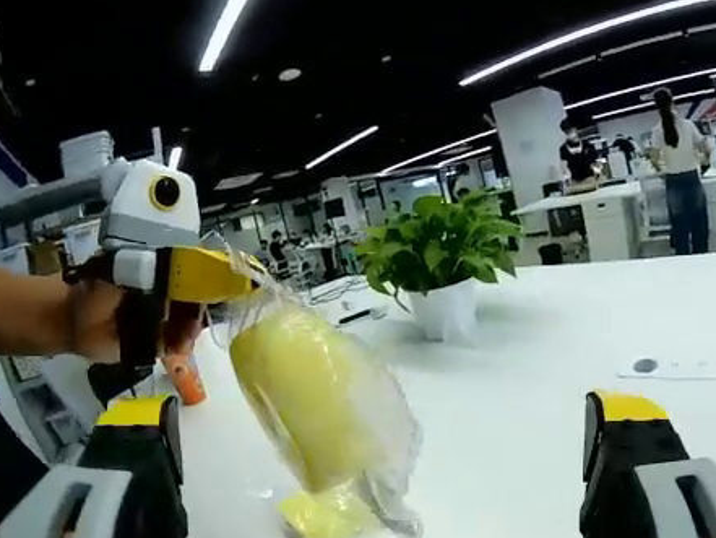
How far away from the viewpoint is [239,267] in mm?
148

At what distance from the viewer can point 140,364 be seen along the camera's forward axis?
233 mm

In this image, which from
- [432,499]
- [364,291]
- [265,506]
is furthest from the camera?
[364,291]

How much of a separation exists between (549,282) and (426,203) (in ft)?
1.79

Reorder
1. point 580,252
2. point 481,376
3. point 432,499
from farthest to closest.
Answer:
point 580,252 → point 481,376 → point 432,499

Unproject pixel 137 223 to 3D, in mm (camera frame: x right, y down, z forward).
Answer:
(-158, -30, 206)

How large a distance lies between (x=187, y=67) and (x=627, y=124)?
258.92 inches

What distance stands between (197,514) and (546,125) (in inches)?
226.81

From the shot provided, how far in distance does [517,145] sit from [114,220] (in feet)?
18.92

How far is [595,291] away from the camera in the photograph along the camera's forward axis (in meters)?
0.73

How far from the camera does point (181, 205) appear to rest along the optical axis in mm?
234

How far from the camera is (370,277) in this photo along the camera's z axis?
31.69 inches

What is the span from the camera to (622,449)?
0.193 ft

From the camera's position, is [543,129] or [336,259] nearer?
[543,129]

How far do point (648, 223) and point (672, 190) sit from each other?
71.0 centimetres

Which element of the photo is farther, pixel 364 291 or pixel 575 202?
pixel 575 202

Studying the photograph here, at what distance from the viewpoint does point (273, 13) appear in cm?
207.1

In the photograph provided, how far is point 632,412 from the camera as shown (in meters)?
0.07

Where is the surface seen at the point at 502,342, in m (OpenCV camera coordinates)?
(0.301, 0.158, 0.665)

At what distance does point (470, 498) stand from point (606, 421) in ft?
1.02

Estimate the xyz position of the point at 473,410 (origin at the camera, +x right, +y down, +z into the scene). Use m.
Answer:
(0.170, 0.217, 0.467)

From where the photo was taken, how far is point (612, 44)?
2856mm

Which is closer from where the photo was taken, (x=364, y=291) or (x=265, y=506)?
(x=265, y=506)
